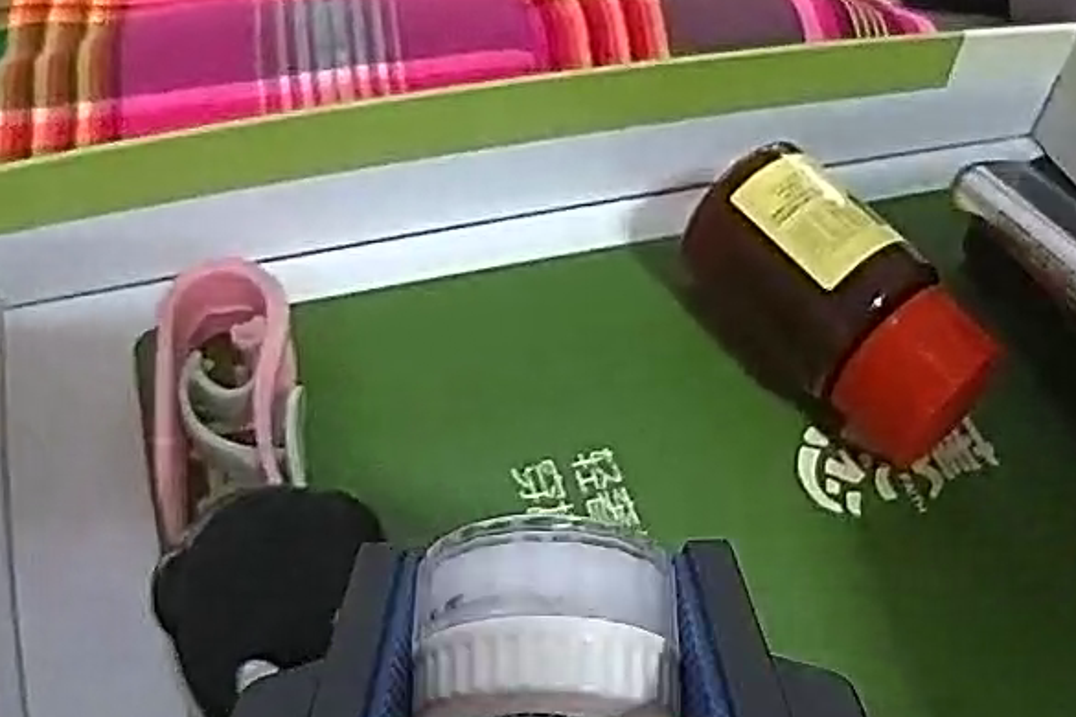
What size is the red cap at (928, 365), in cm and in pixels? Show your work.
True size ≈ 2.9 cm
Edge pixels: (852, 442), (974, 319)
Size in the image = sqrt((974 - 852)^2 + (442 - 319)^2) = 173 px
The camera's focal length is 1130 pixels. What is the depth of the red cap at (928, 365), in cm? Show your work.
Depth = focal length * true size / size in the image = 1130 * 2.9 / 173 = 18.9 cm
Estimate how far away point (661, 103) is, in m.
0.214
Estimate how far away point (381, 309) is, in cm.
20.6
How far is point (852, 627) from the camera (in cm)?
17.1
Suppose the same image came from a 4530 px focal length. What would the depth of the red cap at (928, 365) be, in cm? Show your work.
Depth = focal length * true size / size in the image = 4530 * 2.9 / 173 = 75.9 cm
